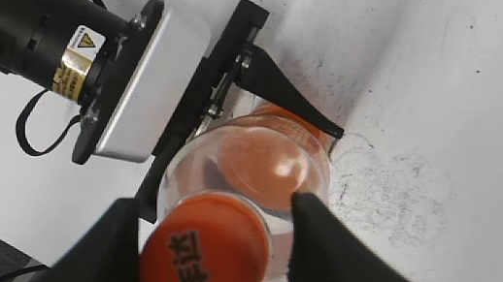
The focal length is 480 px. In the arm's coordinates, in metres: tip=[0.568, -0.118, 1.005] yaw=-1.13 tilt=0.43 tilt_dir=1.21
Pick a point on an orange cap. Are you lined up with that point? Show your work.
Orange cap: at (203, 274)
Going straight down, the gripper lands at: (215, 235)
Error right in the image ≈ 0.003 m
Error up in the image ≈ -0.001 m
Image right, in the arm's axes = (cos(yaw), sin(yaw)) = (cos(-1.13), sin(-1.13)) = (0.427, -0.904)
Image up, in the arm's axes = (-sin(yaw), cos(yaw)) = (0.904, 0.427)
Move = error right · image right + error up · image up = 0.003 · (0.427, -0.904) + (-0.001) · (0.904, 0.427) = (0.000, -0.003) m
New position = tip + move = (0.568, -0.118) + (0.000, -0.003) = (0.568, -0.121) m
Distance to move = √(0.000² + (-0.003)²) = 0.003 m
Lined up (within 0.02 m)? 0.003 < 0.02, so yes
